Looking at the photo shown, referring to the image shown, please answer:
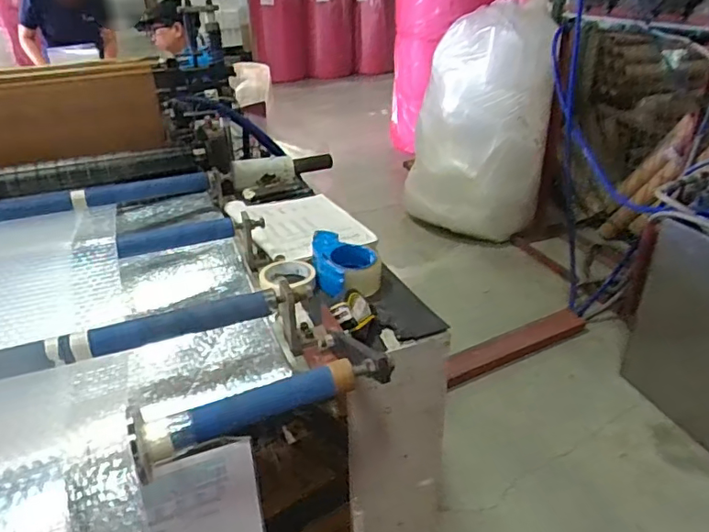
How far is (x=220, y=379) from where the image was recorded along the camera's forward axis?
0.726 metres

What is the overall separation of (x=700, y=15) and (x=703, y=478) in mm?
1335

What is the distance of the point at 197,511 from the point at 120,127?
89.8cm

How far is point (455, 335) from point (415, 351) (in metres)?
2.088

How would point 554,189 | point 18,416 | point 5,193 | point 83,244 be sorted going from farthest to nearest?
point 554,189 → point 5,193 → point 83,244 → point 18,416

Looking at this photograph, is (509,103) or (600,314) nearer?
(600,314)

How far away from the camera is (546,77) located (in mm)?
2211

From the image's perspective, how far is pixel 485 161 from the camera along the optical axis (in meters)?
2.399

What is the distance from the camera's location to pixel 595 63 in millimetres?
2589

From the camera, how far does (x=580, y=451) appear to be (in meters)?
1.467

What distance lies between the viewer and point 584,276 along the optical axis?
7.316ft

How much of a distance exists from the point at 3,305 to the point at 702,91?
2.195 meters

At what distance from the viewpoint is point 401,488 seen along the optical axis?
92.3 cm

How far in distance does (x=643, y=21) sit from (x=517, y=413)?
4.768ft

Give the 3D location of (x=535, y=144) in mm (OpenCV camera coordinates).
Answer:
(759, -511, 2311)

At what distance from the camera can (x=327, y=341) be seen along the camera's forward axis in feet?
2.466

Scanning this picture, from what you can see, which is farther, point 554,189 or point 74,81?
point 554,189

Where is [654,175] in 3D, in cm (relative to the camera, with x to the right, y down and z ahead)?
(121.1, -36.5, 222.7)

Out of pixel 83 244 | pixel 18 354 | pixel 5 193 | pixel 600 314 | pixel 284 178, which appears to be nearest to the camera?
pixel 18 354

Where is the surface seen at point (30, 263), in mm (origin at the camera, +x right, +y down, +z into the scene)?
(-492, -3, 825)

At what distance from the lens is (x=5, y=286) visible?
777 millimetres

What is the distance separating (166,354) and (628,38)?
2129 mm

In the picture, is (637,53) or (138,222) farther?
(637,53)
